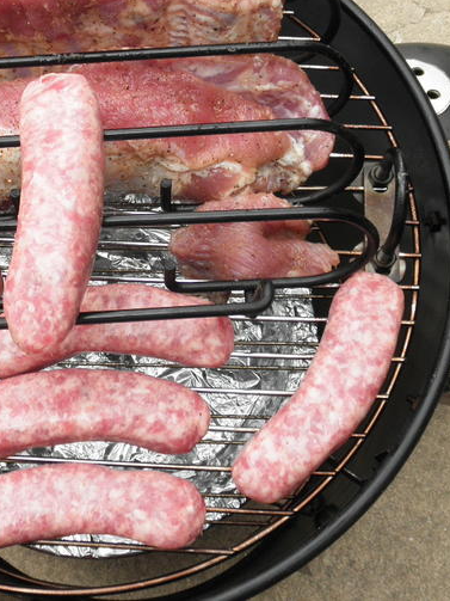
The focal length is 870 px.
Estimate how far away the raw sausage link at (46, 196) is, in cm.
41.1
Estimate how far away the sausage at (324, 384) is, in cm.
44.3
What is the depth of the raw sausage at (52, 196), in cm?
41.1
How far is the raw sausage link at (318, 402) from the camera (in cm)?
44.3
